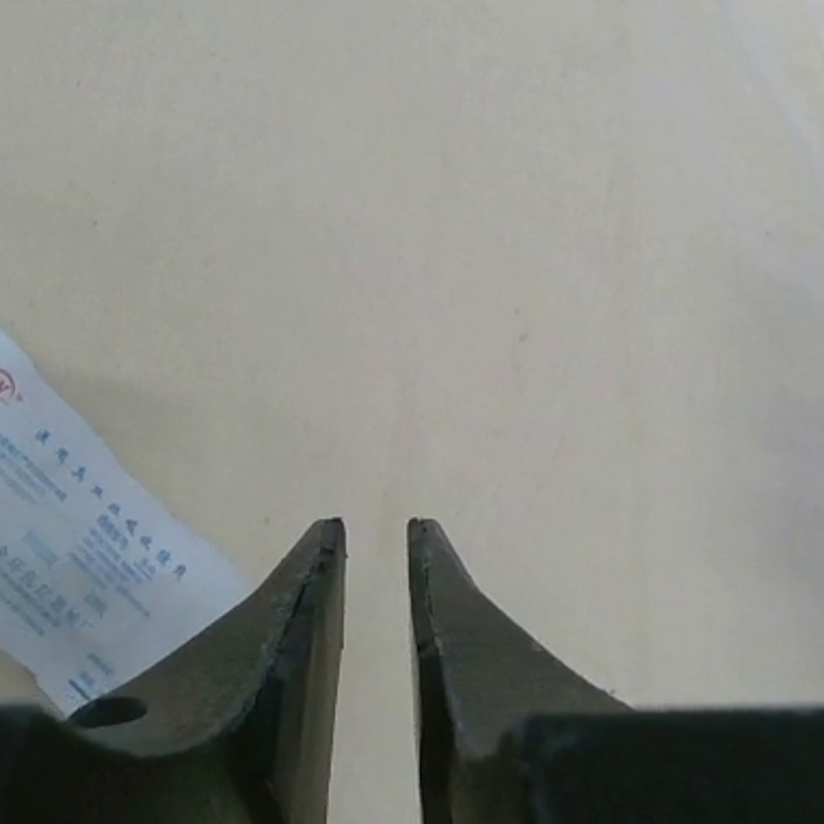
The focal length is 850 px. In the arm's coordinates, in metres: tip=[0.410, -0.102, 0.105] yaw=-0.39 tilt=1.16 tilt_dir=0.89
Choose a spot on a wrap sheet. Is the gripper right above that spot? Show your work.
Wrap sheet: pixel (500, 202)
Spot straight below the gripper: (204, 549)
Error right in the image ≈ 0.104 m
Error up in the image ≈ 0.128 m
Image right, in the arm's axes = (cos(yaw), sin(yaw)) = (cos(-0.39), sin(-0.39)) = (0.925, -0.380)
Image up, in the arm's axes = (-sin(yaw), cos(yaw)) = (0.380, 0.925)
Move = error right · image right + error up · image up = 0.104 · (0.925, -0.380) + 0.128 · (0.380, 0.925) = (0.145, 0.079) m
Goal = tip + move = (0.410, -0.102) + (0.145, 0.079) = (0.555, -0.023) m
Length of the move = √(0.145² + 0.079²) = 0.165 m
Lined up (within 0.02 m)? 0.165 ≥ 0.02, so no
